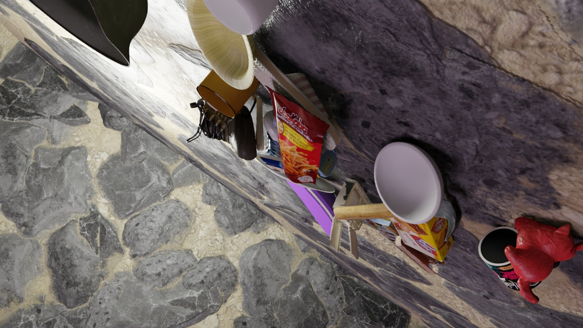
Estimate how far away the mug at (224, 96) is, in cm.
87.9
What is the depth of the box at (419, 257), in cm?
116.7
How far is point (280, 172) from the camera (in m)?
1.147
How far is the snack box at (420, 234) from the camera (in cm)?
96.2
